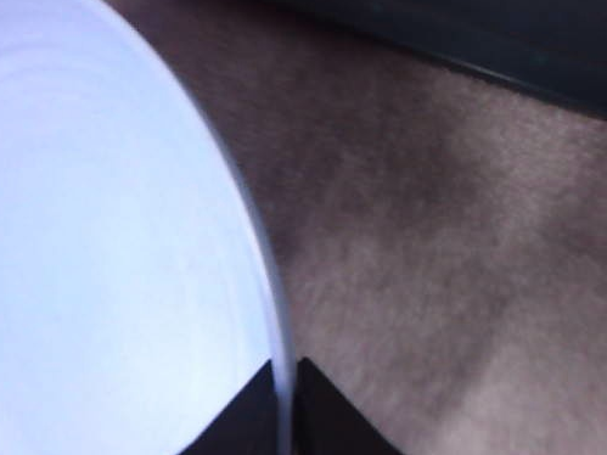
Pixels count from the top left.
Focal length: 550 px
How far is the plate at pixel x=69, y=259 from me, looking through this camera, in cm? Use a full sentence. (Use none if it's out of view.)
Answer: The distance from the camera to the plate at pixel x=69, y=259 is 16.3 centimeters.
